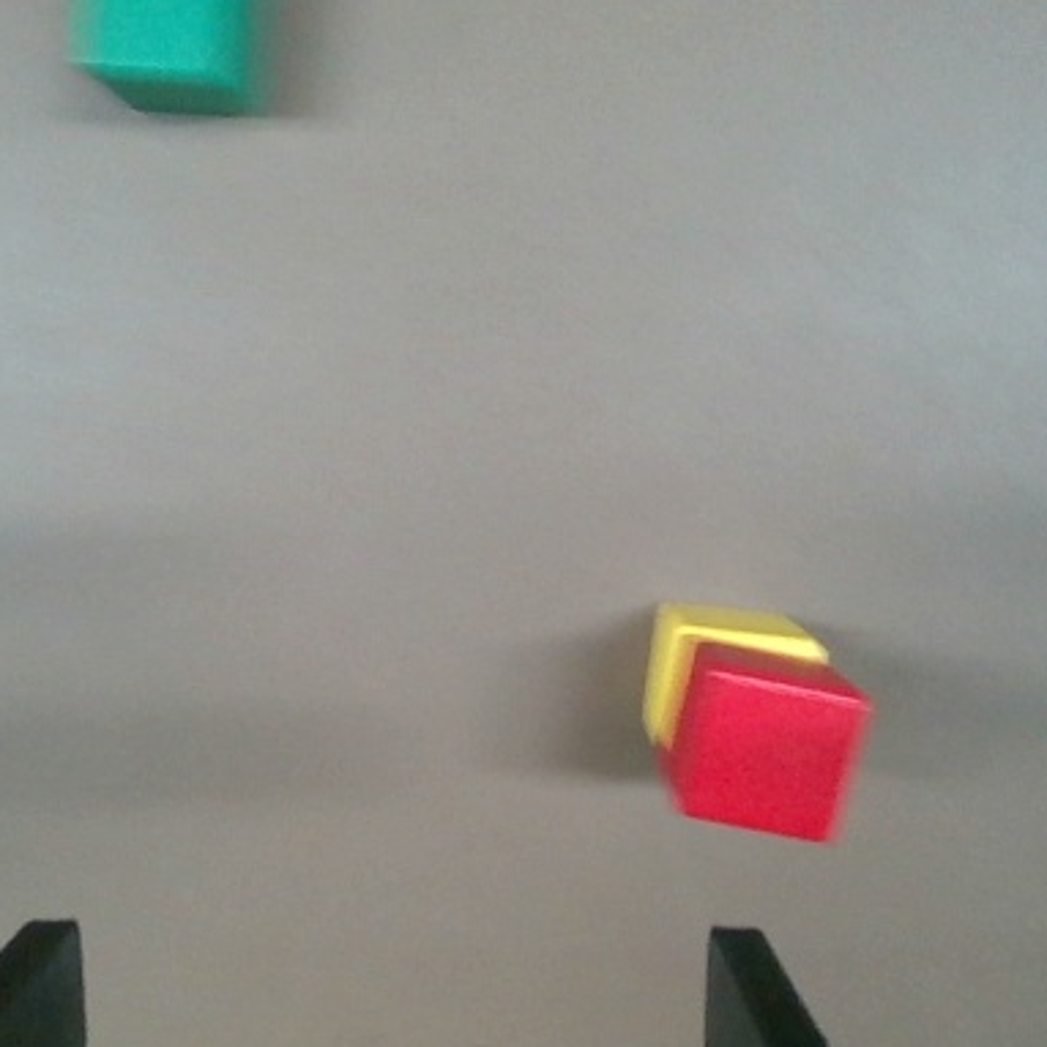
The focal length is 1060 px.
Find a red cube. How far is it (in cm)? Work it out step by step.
Position in the image: (772, 728)
Opposite edges: (679, 725), (853, 760)
Size in the image = sqrt((853 - 679)^2 + (760 - 725)^2) = 177 px
Actual size ≈ 5.3 cm
Distance from the camera = focal length * actual size / size in the image = 1060 * 5.3 / 177 = 31.7 cm
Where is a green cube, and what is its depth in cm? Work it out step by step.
Position in the image: (165, 20)
Opposite edges: (75, 19), (258, 19)
Size in the image = 258 - 75 = 183 px
Actual size ≈ 6.3 cm
Distance from the camera = focal length * actual size / size in the image = 1060 * 6.3 / 183 = 36.5 cm
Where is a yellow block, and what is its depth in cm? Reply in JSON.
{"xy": [682, 627], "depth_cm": 37.6}
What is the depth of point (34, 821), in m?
0.456
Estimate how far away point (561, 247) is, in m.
0.401
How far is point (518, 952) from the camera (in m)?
0.450
